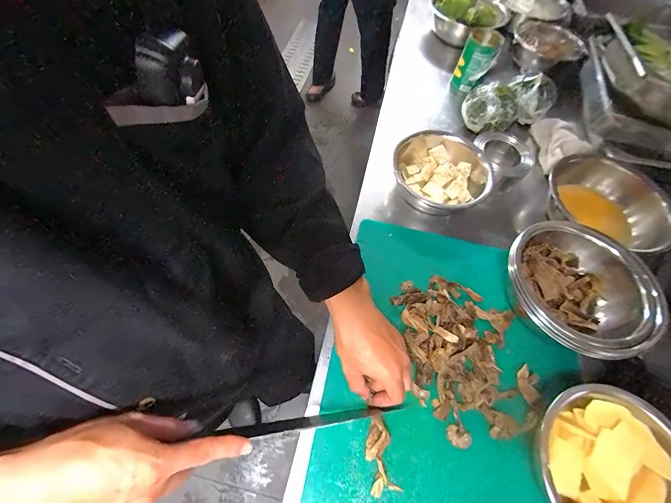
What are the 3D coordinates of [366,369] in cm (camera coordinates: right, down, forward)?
(3.4, 12.9, 34.1)

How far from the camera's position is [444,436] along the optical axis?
38.3cm

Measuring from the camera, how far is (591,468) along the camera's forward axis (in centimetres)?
35.2

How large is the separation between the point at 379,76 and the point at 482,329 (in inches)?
68.23

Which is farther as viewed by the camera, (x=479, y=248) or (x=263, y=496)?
(x=263, y=496)

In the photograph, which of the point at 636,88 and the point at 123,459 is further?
the point at 636,88

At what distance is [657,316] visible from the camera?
372 millimetres

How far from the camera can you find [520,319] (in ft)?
1.51

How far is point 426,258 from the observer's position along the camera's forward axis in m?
0.50

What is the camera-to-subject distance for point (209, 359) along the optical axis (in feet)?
1.10

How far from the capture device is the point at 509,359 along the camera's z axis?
43.3cm

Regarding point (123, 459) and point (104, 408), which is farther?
point (104, 408)

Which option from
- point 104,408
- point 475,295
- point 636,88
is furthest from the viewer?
point 636,88

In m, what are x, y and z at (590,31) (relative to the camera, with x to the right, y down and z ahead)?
(0.641, -0.553, 0.784)

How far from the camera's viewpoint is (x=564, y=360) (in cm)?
43.6

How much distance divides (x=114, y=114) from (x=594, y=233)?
59.0 centimetres

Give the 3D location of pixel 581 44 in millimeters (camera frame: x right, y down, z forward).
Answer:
(639, -537, 810)

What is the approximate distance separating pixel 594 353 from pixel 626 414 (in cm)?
8.4

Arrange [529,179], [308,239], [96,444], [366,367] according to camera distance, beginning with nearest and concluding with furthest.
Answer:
[96,444], [366,367], [308,239], [529,179]

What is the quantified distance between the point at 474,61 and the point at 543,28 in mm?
367

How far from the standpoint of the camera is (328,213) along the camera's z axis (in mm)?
379

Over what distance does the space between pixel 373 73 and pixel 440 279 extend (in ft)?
5.57

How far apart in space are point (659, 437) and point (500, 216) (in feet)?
1.17
